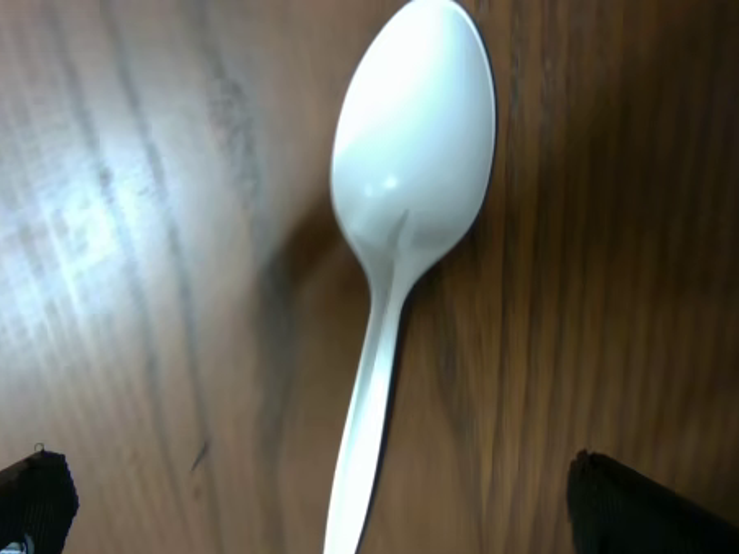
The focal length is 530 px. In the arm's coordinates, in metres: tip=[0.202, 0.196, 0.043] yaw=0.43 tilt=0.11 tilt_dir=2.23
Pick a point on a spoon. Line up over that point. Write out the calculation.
Spoon: at (416, 121)
Going straight down, the gripper lands at: (316, 347)
Gap right in the image ≈ 0.022 m
Gap up in the image ≈ 0.060 m
Image right, in the arm's axes = (cos(yaw), sin(yaw)) = (cos(0.43), sin(0.43)) = (0.909, 0.417)
Image up, in the arm's axes = (-sin(yaw), cos(yaw)) = (-0.417, 0.909)
Move = gap right * image right + gap up * image up = 0.022 * (0.909, 0.417) + 0.060 * (-0.417, 0.909) = (-0.005, 0.064) m
Target = tip + move = (0.202, 0.196) + (-0.005, 0.064) = (0.197, 0.260) m
Length of the move = sqrt((-0.005)^2 + 0.064^2) = 0.064 m
Lined up already (within 0.02 m)? 0.064 >= 0.02, so no
